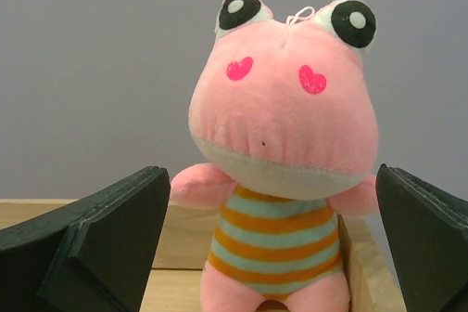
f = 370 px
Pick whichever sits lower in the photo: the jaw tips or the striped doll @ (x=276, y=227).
the striped doll @ (x=276, y=227)

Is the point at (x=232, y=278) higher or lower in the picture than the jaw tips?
lower

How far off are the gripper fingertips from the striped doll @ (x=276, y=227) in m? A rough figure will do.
0.07

